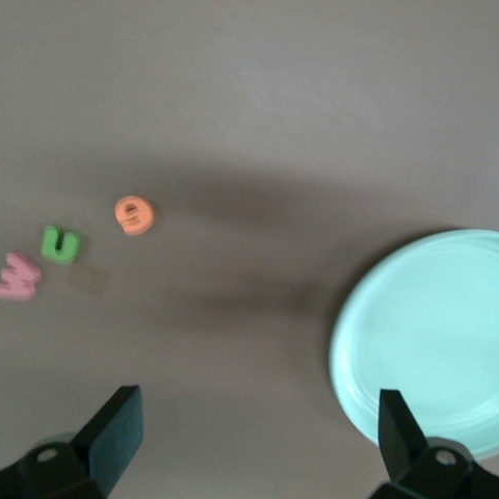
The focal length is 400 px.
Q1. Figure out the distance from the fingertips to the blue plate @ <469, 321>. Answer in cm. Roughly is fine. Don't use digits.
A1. twenty-three centimetres

